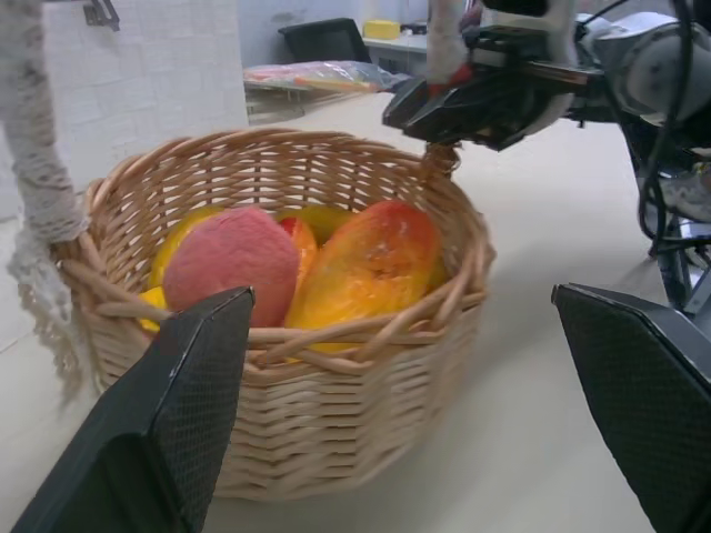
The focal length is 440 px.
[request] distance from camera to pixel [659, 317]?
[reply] Roughly 7.2 centimetres.
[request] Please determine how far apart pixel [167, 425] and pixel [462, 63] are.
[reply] Roughly 19.8 centimetres.
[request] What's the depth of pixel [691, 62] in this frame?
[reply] Roughly 25.4 centimetres.
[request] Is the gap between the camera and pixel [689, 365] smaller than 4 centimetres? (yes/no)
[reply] No.
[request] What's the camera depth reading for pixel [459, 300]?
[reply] Roughly 15.9 centimetres.
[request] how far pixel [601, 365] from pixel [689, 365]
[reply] Roughly 2.2 centimetres.
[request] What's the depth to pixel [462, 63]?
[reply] Roughly 20.1 centimetres.
